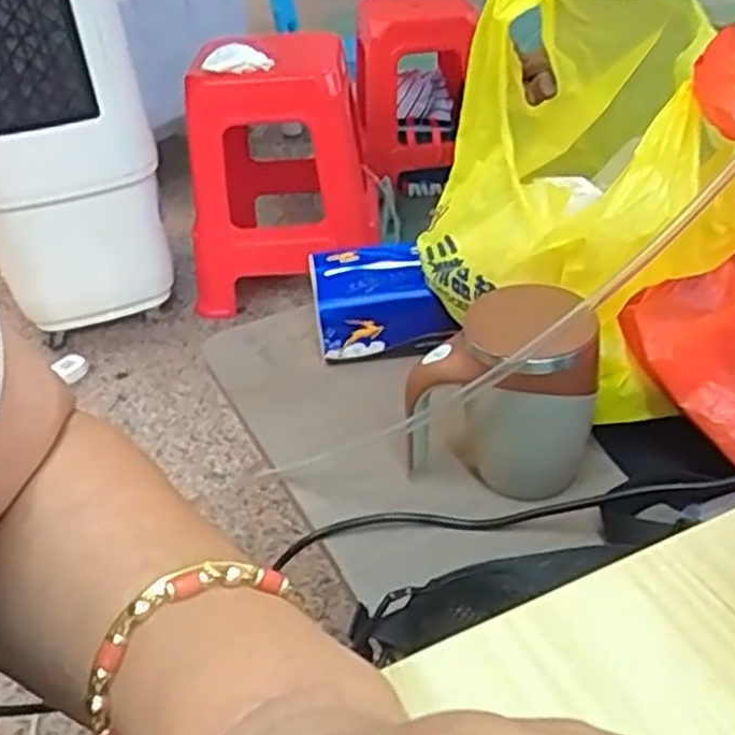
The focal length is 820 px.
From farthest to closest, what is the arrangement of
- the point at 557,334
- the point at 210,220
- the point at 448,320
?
1. the point at 210,220
2. the point at 448,320
3. the point at 557,334

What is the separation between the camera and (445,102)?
207.7cm

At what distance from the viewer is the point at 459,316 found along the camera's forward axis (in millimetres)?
663

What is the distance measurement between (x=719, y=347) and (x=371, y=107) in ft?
5.469

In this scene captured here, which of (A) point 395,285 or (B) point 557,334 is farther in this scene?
(A) point 395,285

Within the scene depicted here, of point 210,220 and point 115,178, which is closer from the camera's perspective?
point 115,178

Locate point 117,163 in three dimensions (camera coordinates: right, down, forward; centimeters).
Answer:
(-45.6, -37.2, 153.3)

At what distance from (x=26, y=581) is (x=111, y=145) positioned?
140.7cm

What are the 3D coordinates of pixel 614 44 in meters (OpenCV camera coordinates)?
(0.201, -0.263, 0.665)

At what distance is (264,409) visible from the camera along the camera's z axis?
2.289 ft

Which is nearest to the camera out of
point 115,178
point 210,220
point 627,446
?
point 627,446

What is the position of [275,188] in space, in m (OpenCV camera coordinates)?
(-0.226, -0.442, 2.052)

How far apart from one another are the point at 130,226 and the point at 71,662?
147.6 cm

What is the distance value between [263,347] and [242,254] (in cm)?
98.1

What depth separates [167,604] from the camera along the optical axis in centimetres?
20.7

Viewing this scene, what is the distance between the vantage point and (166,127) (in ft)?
7.281

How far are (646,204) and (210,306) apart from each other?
4.516 feet

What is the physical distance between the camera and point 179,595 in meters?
0.208

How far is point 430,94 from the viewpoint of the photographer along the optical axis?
2.080 m

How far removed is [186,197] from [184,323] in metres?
0.591

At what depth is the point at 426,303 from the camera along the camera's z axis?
2.301ft

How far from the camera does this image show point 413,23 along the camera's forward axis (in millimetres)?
1788
